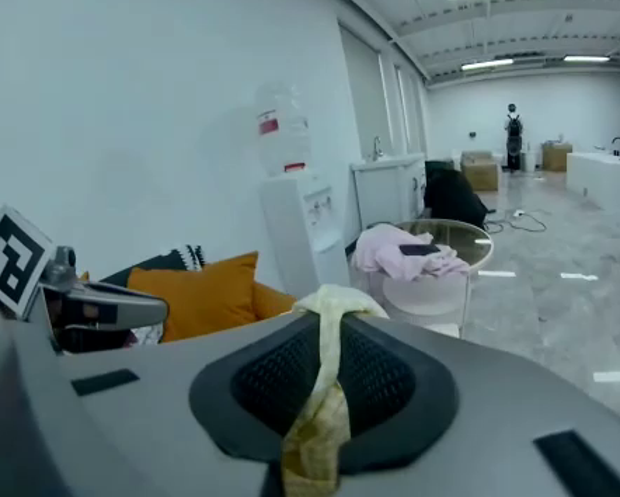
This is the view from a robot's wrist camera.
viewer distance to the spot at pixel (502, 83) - 9 ft
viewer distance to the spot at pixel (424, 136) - 12 ft
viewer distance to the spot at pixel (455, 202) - 4 ft
